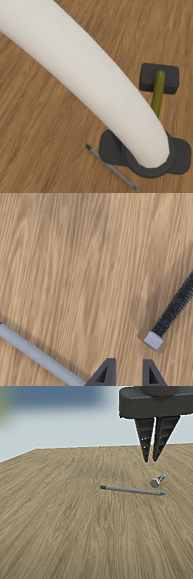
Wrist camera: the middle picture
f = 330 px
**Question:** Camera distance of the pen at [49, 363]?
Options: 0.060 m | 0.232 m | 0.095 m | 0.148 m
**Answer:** 0.232 m

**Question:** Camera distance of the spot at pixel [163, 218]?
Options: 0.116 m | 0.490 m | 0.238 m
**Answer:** 0.238 m

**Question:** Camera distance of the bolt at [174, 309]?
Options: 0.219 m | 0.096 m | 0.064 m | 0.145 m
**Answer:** 0.219 m

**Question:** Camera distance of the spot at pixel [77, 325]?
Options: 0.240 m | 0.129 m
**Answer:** 0.240 m

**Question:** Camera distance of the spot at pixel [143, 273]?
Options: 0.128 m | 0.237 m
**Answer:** 0.237 m

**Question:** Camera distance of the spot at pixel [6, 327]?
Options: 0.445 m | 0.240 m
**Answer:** 0.240 m

